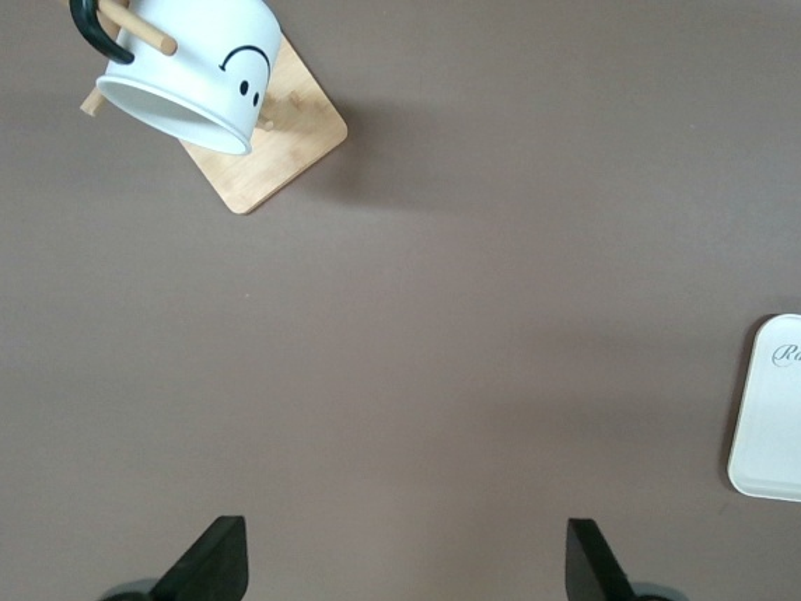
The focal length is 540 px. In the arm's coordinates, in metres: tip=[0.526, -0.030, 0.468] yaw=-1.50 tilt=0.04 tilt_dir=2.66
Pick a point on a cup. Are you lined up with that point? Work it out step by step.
Cup: pixel (199, 94)
Spot straight below the gripper: (440, 347)
Gap right in the picture ≈ -0.135 m
Gap up in the picture ≈ 0.193 m
Picture right, in the arm's axes = (cos(yaw), sin(yaw)) = (cos(-1.50), sin(-1.50)) = (0.071, -0.997)
Picture up, in the arm's axes = (-sin(yaw), cos(yaw)) = (0.997, 0.071)
Move = gap right * picture right + gap up * picture up = -0.135 * (0.071, -0.997) + 0.193 * (0.997, 0.071) = (0.183, 0.148) m
Target = tip + move = (0.526, -0.030) + (0.183, 0.148) = (0.709, 0.118) m
Length of the move = sqrt(0.183^2 + 0.148^2) = 0.235 m
Lined up (within 0.02 m)? 0.235 >= 0.02, so no
